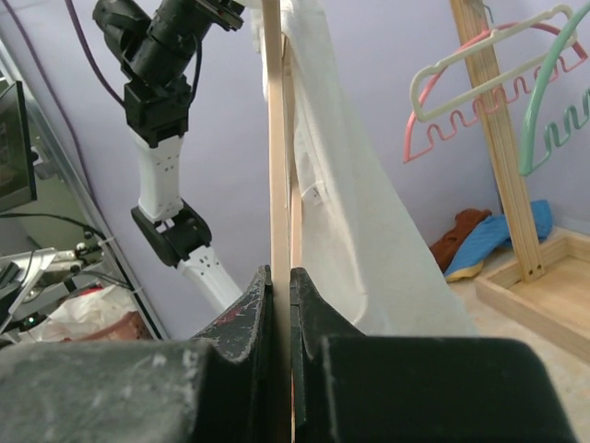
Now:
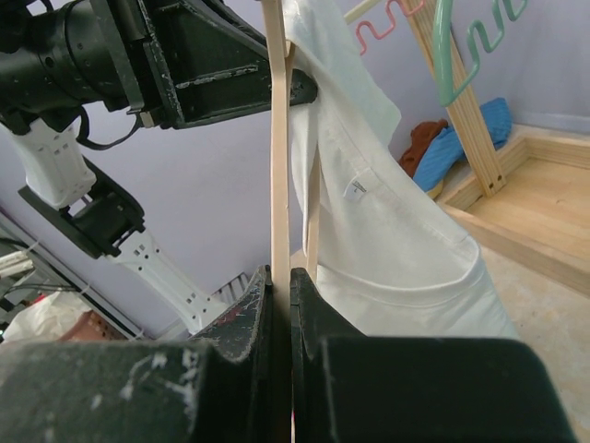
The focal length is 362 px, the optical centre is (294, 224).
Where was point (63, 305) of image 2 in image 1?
[111, 300]
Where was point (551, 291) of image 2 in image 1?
[586, 373]
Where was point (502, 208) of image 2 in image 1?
[540, 293]
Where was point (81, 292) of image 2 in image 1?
[133, 291]
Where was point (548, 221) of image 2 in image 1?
[585, 312]
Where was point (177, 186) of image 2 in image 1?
[243, 217]
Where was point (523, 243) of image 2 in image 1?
[561, 322]
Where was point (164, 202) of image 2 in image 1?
[228, 228]
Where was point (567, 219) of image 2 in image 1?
out of view
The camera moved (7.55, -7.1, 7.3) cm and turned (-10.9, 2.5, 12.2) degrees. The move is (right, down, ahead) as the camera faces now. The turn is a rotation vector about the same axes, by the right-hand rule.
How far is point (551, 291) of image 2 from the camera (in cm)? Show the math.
In image 1: (586, 373)
Lens distortion: small
Without the rotation = (586, 373) rotated by (10.9, -2.5, -12.2) degrees = (566, 237)
Shift in y = 237 - 291 = -54 px
Pixels from centre = 237 - 224 = 13 px
Depth = (focal length × move down - pixels from centre × move ahead) / shift = (362 × (-7.1) - 13 × 7.3) / (-54) = (-2570.2 - 94.9) / (-54) = -2665.1 / (-54) = 49.4 cm
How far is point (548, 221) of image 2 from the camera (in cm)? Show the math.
In image 1: (585, 312)
Lens distortion: small
Without the rotation = (585, 312) rotated by (10.9, -2.5, -12.2) degrees = (561, 182)
Shift in y = 182 - 221 = -39 px
Pixels from centre = 182 - 224 = -42 px
Depth = (focal length × move down - pixels from centre × move ahead) / shift = (362 × (-7.1) - (-42) × 7.3) / (-39) = (-2570.2 - (-306.6)) / (-39) = -2263.6 / (-39) = 58.0 cm
